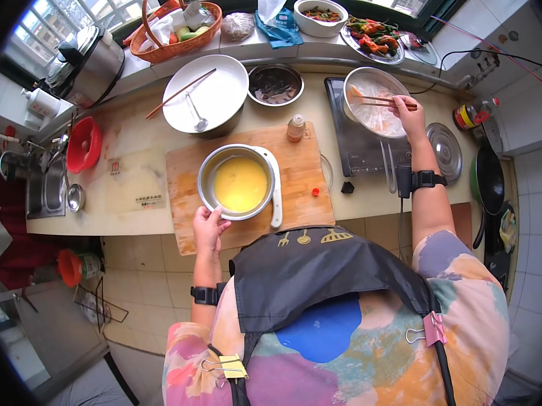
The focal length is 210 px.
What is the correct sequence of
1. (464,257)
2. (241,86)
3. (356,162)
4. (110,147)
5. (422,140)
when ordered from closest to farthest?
(464,257)
(422,140)
(241,86)
(356,162)
(110,147)

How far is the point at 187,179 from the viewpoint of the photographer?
2.019 ft

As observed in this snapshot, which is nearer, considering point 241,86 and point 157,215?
point 241,86

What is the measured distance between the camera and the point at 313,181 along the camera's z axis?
0.613 m

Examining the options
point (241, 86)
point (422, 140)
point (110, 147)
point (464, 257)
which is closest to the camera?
point (464, 257)

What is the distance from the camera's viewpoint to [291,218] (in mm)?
594

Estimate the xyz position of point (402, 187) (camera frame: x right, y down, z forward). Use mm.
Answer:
(276, -34, 378)

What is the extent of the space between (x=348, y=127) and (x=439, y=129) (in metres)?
0.452

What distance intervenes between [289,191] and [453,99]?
1048mm

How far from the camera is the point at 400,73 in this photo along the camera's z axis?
21.63 inches

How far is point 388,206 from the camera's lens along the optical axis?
61.9 centimetres

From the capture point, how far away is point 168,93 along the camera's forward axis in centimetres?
49.3

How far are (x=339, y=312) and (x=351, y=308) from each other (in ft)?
0.044

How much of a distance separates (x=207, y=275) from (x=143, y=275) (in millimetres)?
1385

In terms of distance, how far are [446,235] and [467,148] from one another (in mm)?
846

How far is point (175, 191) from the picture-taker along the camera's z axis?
611 millimetres

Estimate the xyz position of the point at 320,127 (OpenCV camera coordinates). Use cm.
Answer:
(15.7, -24.7, 63.1)

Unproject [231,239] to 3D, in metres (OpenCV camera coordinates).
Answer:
(-0.118, 0.108, 0.604)

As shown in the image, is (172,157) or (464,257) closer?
(464,257)

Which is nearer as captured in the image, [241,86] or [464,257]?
[464,257]

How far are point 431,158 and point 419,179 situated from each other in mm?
58

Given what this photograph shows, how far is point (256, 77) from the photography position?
612 mm

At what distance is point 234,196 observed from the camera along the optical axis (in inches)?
21.19
